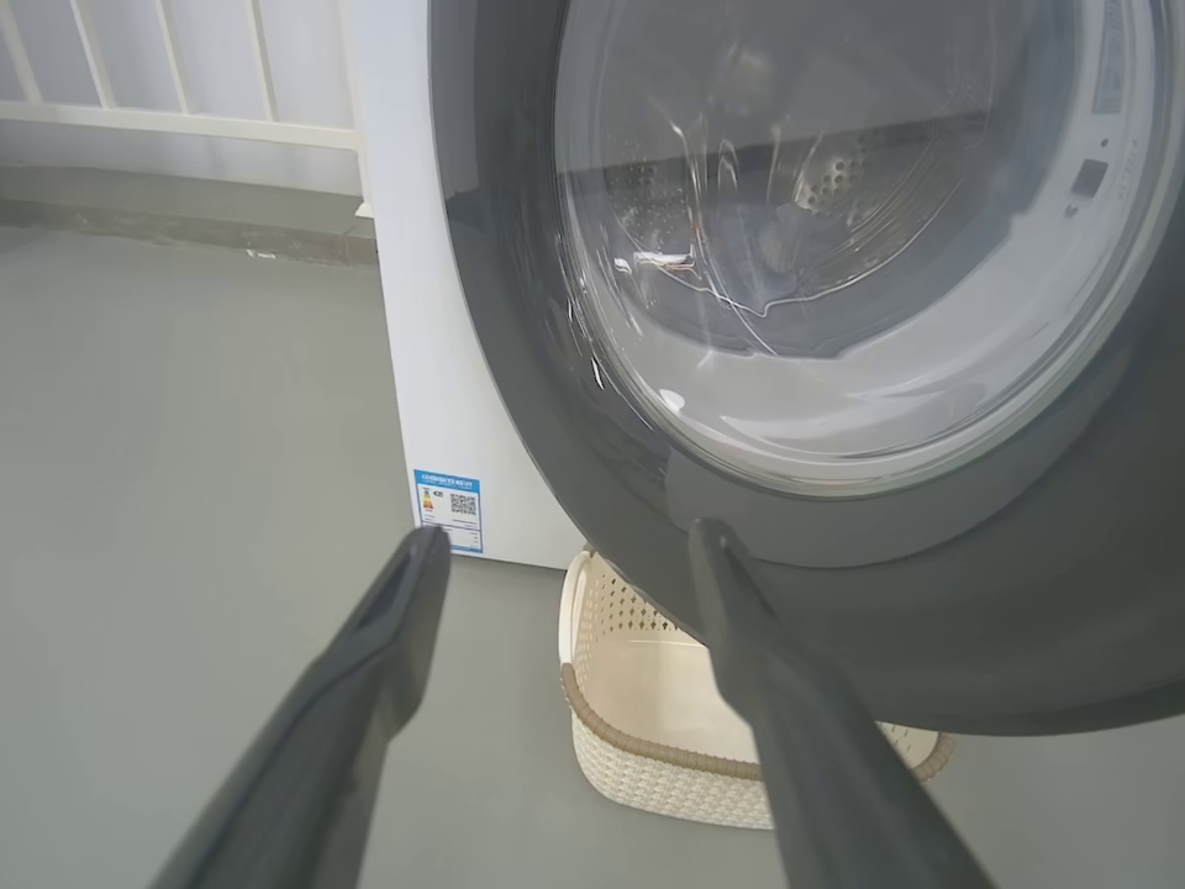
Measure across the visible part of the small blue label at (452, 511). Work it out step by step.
True size ≈ 6.0 cm
Opposite edges: (417, 511), (480, 511)
Size in pixels = 480 - 417 = 63 px
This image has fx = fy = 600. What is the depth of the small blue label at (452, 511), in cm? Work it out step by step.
Depth = focal length × true size / size in pixels = 600 × 6.0 / 63 = 57.1 cm
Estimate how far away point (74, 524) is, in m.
0.610
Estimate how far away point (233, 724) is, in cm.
46.8
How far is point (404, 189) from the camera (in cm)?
38.8
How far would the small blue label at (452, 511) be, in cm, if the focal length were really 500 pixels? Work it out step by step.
Depth = focal length × true size / size in pixels = 500 × 6.0 / 63 = 47.6 cm
